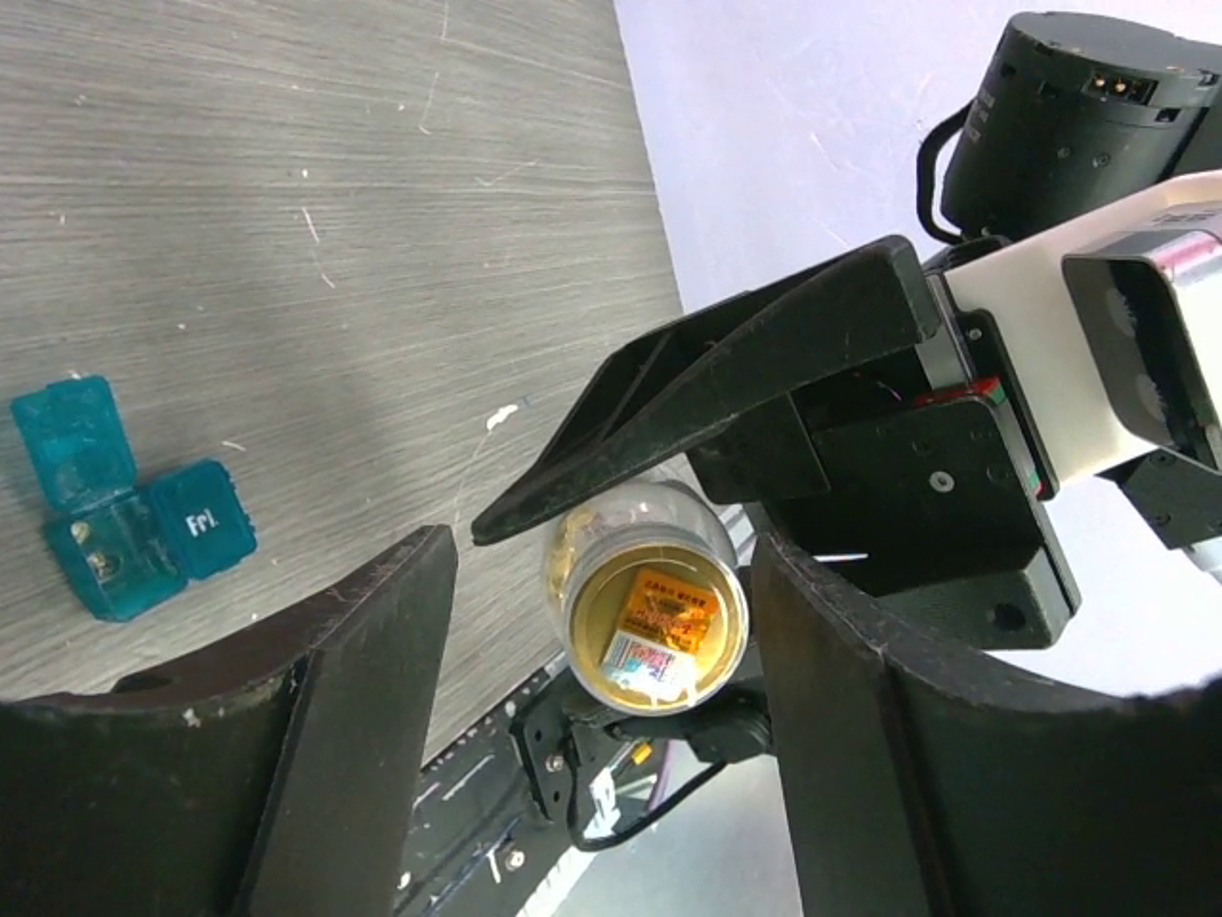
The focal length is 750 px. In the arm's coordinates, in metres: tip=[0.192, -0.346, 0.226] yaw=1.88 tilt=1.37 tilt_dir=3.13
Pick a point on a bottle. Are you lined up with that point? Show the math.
Bottle: at (646, 602)
Going straight down, the gripper lands at: (126, 600)
Error right in the image ≈ 0.015 m
Error up in the image ≈ -0.010 m
Image right, in the arm's axes = (cos(yaw), sin(yaw)) = (cos(1.88), sin(1.88)) = (-0.304, 0.953)
Image up, in the arm's axes = (-sin(yaw), cos(yaw)) = (-0.953, -0.304)
Move = error right · image right + error up · image up = 0.015 · (-0.304, 0.953) + (-0.010) · (-0.953, -0.304) = (0.005, 0.017) m
Goal = tip + move = (0.192, -0.346) + (0.005, 0.017) = (0.197, -0.329) m
Length of the move = √(0.005² + 0.017²) = 0.018 m
Lined up (within 0.02 m)? 0.018 < 0.02, so yes
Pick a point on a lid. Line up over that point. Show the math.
Lid: at (69, 425)
Going straight down, the gripper lands at: (126, 600)
Error right in the image ≈ -0.031 m
Error up in the image ≈ 0.051 m
Image right, in the arm's axes = (cos(yaw), sin(yaw)) = (cos(1.88), sin(1.88)) = (-0.304, 0.953)
Image up, in the arm's axes = (-sin(yaw), cos(yaw)) = (-0.953, -0.304)
Move = error right · image right + error up · image up = -0.031 · (-0.304, 0.953) + 0.051 · (-0.953, -0.304) = (-0.039, -0.045) m
Goal = tip + move = (0.192, -0.346) + (-0.039, -0.045) = (0.153, -0.391) m
Length of the move = √((-0.039)² + (-0.045)²) = 0.060 m
Lined up before the move (within 0.02 m)? 0.060 ≥ 0.02, so no
